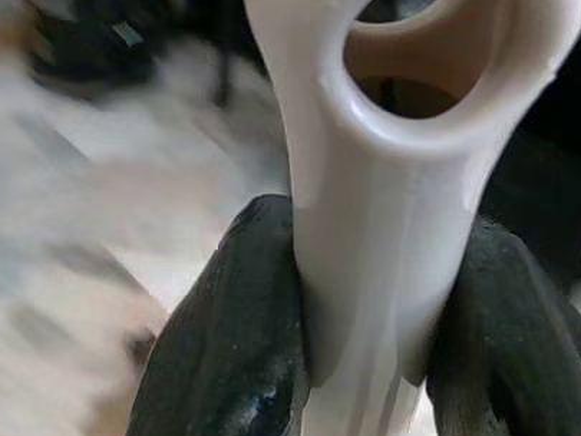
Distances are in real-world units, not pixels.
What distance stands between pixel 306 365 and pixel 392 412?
0.075 feet

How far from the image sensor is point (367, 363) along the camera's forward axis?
7.8 centimetres

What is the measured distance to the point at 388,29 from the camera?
0.213 feet

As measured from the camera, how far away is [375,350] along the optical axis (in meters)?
0.076

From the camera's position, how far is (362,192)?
0.060 meters

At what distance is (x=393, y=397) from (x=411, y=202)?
38 mm

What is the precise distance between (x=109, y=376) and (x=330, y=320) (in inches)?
38.14

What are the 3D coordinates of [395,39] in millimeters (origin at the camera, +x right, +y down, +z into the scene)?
(12, -20, 65)

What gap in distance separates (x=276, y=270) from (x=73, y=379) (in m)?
0.977

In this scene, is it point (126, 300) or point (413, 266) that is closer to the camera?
point (413, 266)

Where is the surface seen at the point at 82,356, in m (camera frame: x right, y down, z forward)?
(-0.338, 0.224, 0.981)

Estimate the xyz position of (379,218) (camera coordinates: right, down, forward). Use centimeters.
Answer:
(0.9, 0.0, 6.1)

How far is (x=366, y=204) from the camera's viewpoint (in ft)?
0.199

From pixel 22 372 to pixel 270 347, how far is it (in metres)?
1.006

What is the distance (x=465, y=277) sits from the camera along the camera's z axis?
0.074 m

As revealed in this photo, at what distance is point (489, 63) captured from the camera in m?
0.058

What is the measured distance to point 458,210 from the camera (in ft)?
0.205

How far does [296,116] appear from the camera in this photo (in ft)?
0.195

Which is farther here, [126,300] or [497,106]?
[126,300]
